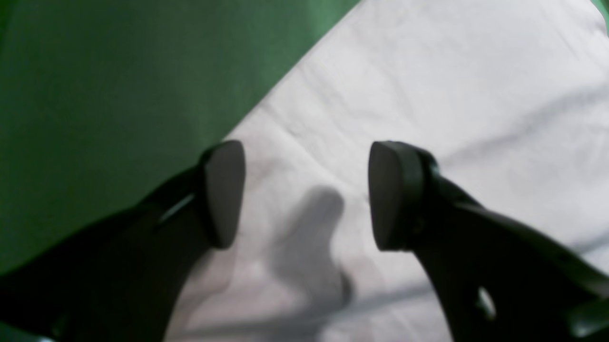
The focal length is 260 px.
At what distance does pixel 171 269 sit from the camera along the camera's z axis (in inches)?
2.76

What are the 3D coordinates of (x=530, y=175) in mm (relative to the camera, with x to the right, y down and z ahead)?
(167, 2, 193)

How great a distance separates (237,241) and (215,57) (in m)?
0.098

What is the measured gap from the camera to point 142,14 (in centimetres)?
13.3

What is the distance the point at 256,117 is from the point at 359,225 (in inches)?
3.25

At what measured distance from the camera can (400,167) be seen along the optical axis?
3.10 inches

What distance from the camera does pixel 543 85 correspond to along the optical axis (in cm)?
21.8

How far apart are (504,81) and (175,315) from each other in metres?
0.269

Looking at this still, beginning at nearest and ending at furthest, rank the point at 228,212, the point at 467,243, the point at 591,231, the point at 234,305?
1. the point at 467,243
2. the point at 228,212
3. the point at 234,305
4. the point at 591,231

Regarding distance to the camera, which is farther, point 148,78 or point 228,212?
point 148,78

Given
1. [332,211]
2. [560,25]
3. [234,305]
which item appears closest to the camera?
[234,305]

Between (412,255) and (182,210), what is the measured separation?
0.130 m

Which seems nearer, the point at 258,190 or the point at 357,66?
the point at 258,190

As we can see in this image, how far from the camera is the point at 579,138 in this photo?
0.721ft

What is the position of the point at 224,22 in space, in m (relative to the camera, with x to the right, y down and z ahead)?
(-0.048, -0.086, 0.145)

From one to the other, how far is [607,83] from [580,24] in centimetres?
6.6

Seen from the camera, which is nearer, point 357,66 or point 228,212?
point 228,212

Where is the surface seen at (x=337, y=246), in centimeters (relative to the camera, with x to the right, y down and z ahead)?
(1.5, 3.9, 14.0)

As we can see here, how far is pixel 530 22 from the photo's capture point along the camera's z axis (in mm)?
230

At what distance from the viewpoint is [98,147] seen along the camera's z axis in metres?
0.116

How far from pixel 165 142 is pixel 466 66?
0.696ft

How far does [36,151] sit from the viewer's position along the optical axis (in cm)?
10.9

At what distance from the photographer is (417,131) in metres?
0.170
